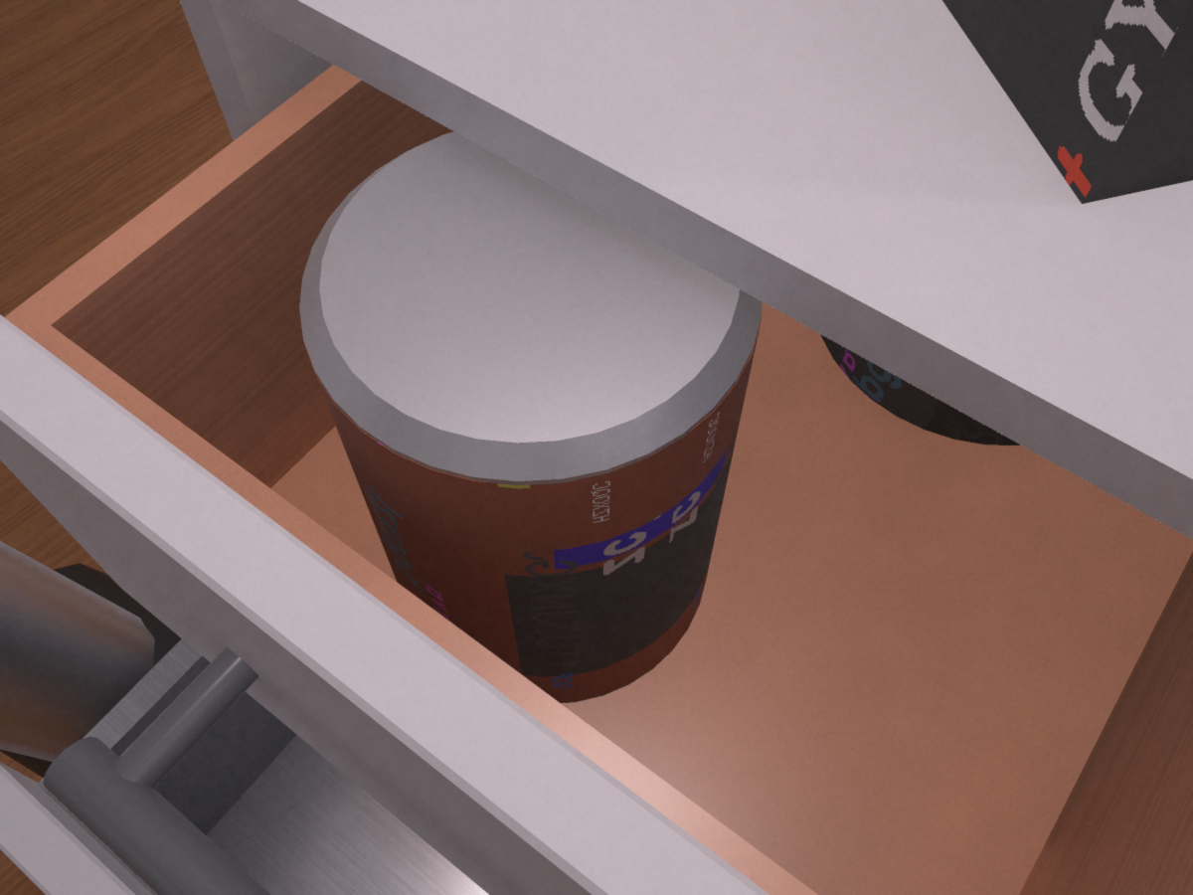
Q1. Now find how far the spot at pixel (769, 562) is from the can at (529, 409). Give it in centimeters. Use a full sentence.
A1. Going straight from the can at (529, 409) to the spot at pixel (769, 562) covers 12.5 cm.

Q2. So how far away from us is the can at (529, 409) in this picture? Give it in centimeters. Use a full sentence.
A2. As far as I can tell, the can at (529, 409) is 15.4 cm from the camera.

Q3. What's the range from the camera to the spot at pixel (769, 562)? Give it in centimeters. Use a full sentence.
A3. In camera coordinates, the spot at pixel (769, 562) has a depth of 26.2 cm.

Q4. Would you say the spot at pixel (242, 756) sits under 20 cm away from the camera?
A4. no

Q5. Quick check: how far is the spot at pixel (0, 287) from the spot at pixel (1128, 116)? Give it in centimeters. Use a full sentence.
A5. Taking depth into account, the spot at pixel (0, 287) and the spot at pixel (1128, 116) are 85.4 cm apart.

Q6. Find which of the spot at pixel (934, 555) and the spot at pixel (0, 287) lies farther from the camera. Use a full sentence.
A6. Ranking the spot at pixel (934, 555) and the spot at pixel (0, 287) by depth, the farther comes out as the spot at pixel (0, 287).

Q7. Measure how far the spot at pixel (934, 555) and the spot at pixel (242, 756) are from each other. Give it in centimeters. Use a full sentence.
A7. The actual distance between the spot at pixel (934, 555) and the spot at pixel (242, 756) is close to 22.3 cm.

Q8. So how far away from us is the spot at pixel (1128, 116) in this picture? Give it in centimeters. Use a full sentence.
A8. Relative to the camera, the spot at pixel (1128, 116) sits at a depth of 14.2 cm.

